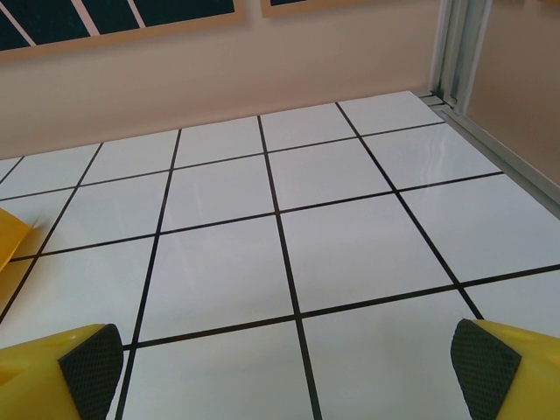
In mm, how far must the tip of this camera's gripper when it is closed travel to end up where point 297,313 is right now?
122

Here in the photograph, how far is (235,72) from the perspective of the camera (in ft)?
1.434

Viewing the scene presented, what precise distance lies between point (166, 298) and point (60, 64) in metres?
0.348

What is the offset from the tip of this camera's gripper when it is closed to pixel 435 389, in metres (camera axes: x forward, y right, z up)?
(0.075, 0.074, -0.052)

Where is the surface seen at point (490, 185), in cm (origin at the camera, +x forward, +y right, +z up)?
(28.1, 17.3, 2.3)

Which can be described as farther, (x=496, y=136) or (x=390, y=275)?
(x=496, y=136)

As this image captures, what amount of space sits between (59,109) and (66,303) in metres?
0.311

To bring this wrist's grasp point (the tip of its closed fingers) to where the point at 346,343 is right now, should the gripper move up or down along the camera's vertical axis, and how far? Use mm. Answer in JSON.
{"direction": "down", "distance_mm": 38}

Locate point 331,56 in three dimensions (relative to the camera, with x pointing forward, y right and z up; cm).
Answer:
(43.9, 6.6, 20.1)

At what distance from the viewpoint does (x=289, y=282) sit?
0.756 feet

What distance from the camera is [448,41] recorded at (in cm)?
43.1

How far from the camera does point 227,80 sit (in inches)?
17.42

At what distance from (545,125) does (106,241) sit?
0.406 meters

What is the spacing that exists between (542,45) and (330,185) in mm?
241

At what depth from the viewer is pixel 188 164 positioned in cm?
36.6

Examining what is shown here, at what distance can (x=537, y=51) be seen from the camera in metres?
0.327

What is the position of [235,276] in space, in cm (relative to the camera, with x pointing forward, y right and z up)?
(24.0, -3.0, -4.3)

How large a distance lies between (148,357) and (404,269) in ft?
0.551

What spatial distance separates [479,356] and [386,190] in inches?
8.78

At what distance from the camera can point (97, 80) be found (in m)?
0.424

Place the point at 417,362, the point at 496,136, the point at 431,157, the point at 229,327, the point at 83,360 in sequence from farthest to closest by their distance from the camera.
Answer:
the point at 496,136 → the point at 431,157 → the point at 229,327 → the point at 417,362 → the point at 83,360

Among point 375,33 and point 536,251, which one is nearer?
point 536,251

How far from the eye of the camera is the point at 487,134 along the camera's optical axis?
1.226 feet

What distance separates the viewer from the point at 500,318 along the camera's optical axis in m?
0.192

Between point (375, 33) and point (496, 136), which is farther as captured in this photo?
point (375, 33)

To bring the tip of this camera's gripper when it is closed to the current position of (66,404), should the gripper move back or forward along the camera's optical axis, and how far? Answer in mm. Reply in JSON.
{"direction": "back", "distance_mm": 21}

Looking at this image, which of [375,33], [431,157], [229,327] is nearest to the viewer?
[229,327]
